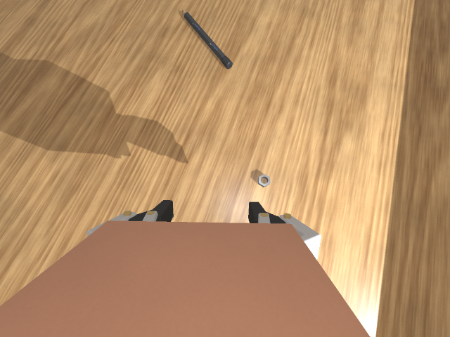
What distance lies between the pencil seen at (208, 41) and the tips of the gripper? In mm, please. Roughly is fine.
251 mm
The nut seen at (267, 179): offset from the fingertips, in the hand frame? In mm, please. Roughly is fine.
right by 61 mm, up by 6 mm and forward by 63 mm
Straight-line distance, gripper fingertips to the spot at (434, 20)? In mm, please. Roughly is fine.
426 mm
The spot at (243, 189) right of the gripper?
yes
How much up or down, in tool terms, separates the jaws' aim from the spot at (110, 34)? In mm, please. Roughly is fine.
up by 214 mm
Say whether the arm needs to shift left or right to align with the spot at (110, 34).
left
